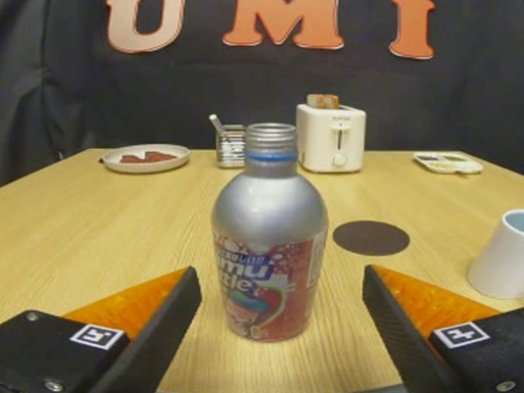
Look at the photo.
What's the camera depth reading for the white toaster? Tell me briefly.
Around 61.0 centimetres.
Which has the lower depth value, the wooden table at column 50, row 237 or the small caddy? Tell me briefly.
The wooden table is closer.
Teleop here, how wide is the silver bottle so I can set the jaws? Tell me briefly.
Looks like 6.3 centimetres.
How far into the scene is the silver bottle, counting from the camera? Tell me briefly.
The depth is 16.0 centimetres.
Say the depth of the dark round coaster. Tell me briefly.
34.9 centimetres or so.
